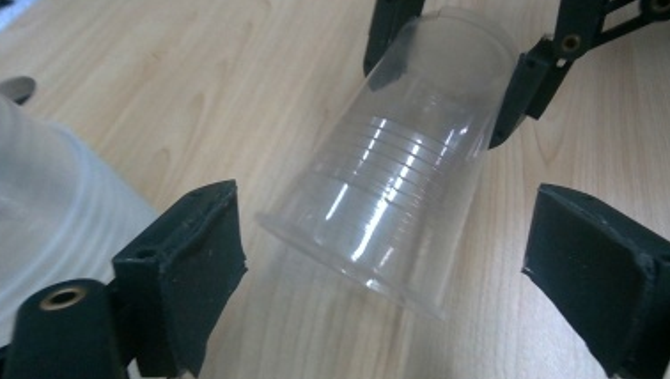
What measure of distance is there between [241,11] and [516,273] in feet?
0.95

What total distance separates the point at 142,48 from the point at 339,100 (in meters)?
0.18

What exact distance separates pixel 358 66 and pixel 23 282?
8.48 inches

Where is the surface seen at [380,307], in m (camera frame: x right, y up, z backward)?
(0.020, -0.052, -0.168)

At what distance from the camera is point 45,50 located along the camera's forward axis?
34.0 centimetres

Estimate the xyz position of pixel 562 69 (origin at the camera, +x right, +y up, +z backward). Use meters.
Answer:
(0.075, 0.039, -0.123)

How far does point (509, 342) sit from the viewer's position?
15.1 cm

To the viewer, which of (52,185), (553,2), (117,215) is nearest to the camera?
(52,185)

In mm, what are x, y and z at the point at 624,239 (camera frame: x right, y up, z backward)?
(53, -9, -68)

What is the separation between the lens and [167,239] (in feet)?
0.23

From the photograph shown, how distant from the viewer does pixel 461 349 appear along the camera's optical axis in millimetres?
153

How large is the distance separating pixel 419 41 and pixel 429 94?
2.4cm

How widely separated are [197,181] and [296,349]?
0.379 ft

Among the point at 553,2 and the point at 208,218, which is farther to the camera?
the point at 553,2

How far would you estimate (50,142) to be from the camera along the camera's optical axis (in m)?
0.11

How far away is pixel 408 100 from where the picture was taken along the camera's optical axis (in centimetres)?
13.0

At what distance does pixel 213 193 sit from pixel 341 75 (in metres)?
0.19

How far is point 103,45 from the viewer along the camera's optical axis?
1.082ft

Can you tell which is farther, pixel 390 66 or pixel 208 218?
pixel 390 66

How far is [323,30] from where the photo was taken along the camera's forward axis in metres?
0.29

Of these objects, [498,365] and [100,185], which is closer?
[100,185]

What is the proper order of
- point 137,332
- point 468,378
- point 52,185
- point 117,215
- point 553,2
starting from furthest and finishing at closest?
1. point 553,2
2. point 468,378
3. point 117,215
4. point 52,185
5. point 137,332

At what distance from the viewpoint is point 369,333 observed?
16.2cm
